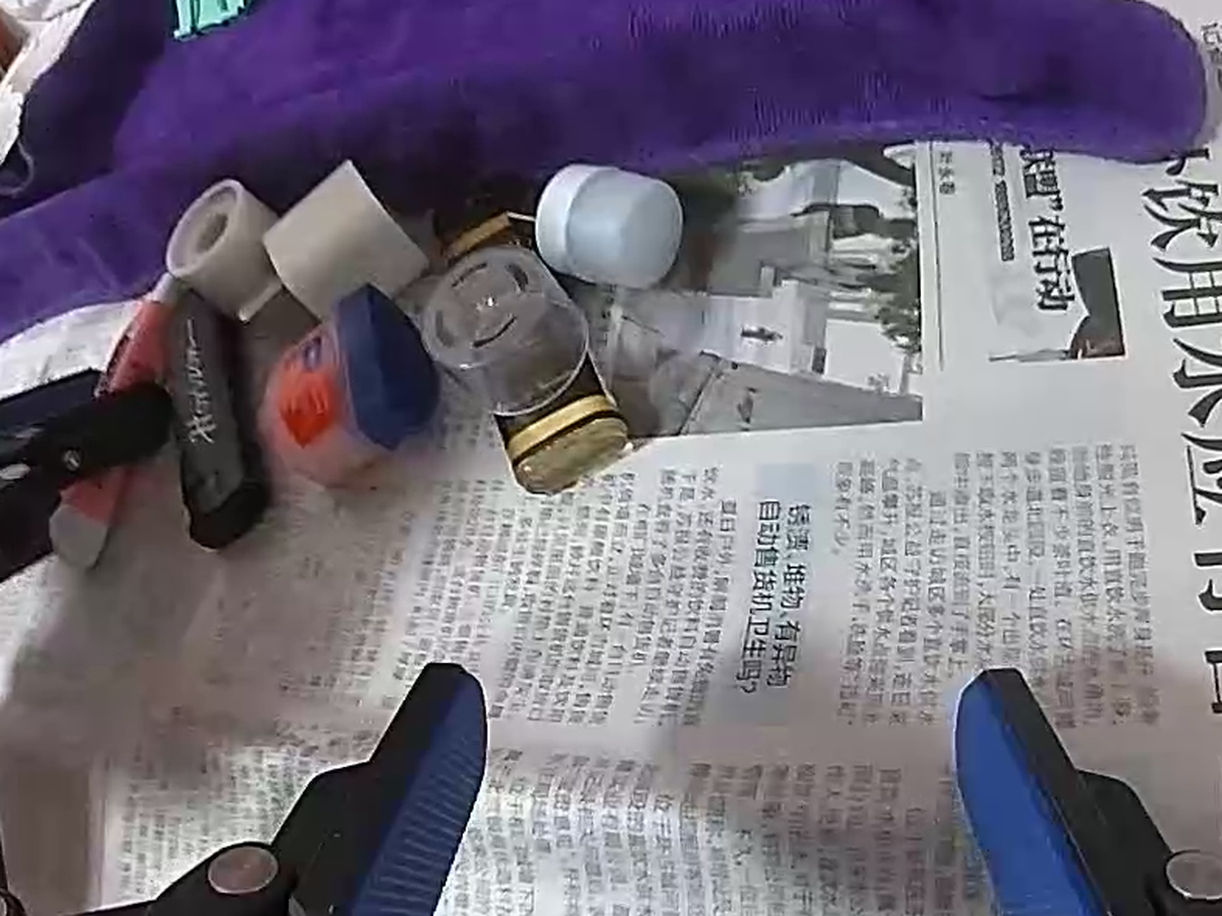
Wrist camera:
To keep the white roll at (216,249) from colliding with the white cap at (612,227), which sideways direction in the image should it not be moved, left or right?
Right.
Does the white roll lie within pixel columns 0 to width / 2?
Yes.
